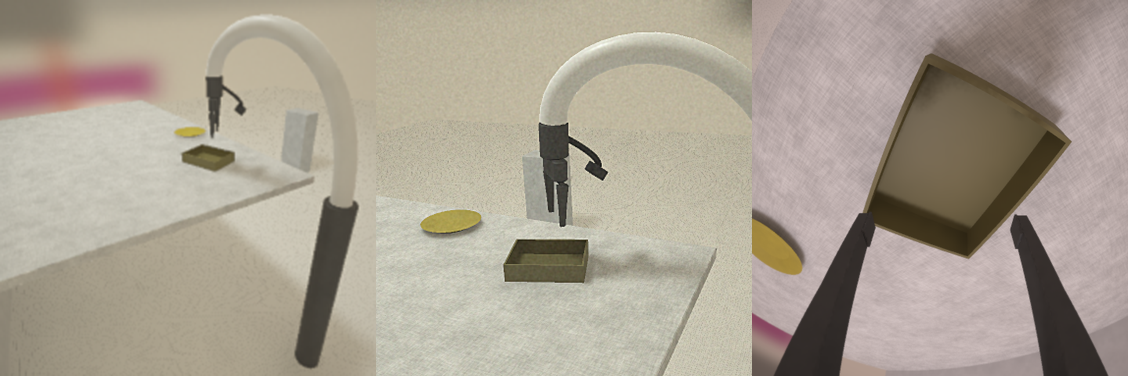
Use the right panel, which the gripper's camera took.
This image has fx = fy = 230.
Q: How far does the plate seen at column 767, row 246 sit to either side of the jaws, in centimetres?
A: 35.4 centimetres to the left
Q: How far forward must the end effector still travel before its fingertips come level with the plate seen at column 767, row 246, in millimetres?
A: 123 millimetres
